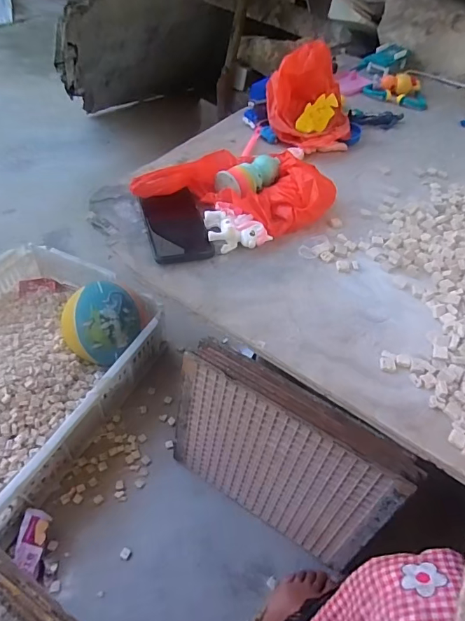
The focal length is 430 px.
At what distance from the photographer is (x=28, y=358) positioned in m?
0.864

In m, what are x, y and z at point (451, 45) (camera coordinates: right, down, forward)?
(0.511, -0.620, 0.996)

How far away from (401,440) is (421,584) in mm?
125

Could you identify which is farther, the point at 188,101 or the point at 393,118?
the point at 188,101

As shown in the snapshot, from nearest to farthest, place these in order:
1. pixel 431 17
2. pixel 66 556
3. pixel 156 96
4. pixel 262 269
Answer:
pixel 262 269 → pixel 66 556 → pixel 431 17 → pixel 156 96

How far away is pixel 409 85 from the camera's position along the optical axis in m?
0.941

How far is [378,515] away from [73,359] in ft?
2.080

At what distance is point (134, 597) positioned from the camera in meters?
0.735

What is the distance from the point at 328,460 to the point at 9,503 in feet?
1.788

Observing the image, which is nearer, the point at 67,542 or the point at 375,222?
the point at 375,222

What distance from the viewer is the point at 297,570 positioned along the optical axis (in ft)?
2.454

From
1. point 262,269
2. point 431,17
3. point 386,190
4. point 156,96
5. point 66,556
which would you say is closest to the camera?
point 262,269

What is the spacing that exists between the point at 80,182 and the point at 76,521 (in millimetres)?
1143

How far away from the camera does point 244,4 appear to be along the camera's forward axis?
1.191 meters

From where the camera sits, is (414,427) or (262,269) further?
(262,269)

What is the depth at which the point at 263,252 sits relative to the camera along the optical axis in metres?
0.581

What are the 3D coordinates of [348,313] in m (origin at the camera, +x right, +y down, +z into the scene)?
(0.142, 0.003, 0.525)

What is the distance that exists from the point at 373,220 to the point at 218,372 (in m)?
0.327

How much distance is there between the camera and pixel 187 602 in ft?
2.388

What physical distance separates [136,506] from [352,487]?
435 millimetres

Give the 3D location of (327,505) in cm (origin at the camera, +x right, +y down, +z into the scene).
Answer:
(14.8, 30.5, 67.6)

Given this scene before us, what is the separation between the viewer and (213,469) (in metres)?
0.838

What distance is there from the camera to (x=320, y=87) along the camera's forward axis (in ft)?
2.483
